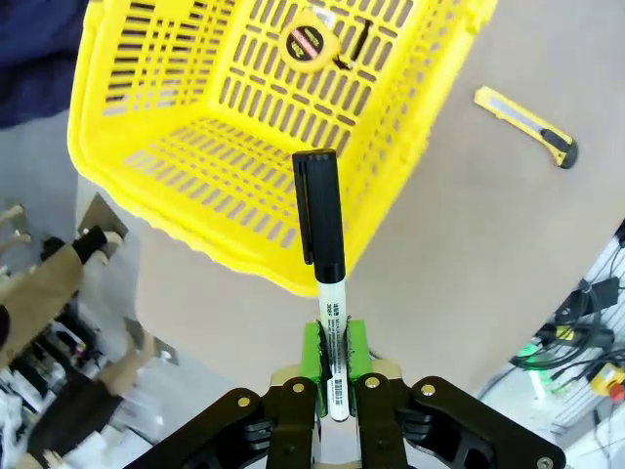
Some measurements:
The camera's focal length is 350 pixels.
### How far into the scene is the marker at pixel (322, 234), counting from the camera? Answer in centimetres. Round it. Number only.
12

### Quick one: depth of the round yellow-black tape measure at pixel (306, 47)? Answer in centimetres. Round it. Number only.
32

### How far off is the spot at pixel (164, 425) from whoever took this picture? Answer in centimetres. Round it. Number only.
253

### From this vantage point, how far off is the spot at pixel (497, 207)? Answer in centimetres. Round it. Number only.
38

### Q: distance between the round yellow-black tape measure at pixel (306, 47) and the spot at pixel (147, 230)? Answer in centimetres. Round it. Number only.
36

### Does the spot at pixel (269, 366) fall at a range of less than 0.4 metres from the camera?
no

